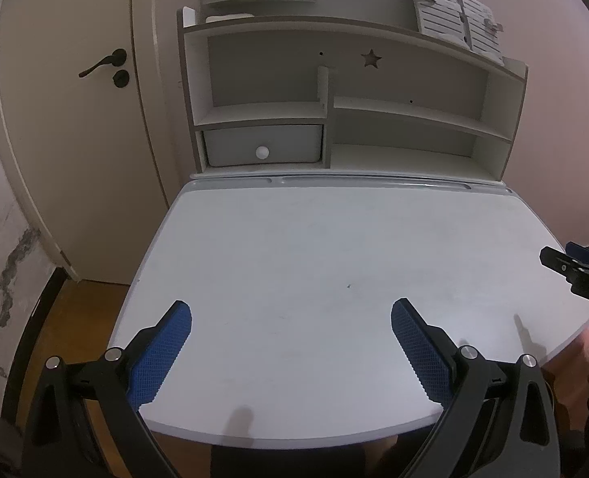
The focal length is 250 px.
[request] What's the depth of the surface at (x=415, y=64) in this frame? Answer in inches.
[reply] 17.1 in
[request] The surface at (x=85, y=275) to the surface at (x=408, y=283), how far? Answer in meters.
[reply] 1.439 m
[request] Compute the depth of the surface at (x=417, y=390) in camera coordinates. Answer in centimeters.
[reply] 17.3 cm
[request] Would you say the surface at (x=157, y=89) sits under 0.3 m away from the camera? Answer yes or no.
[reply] no
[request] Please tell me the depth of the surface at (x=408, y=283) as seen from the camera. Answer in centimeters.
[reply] 26.7 cm
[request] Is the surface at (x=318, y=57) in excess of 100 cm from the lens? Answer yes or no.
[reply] no
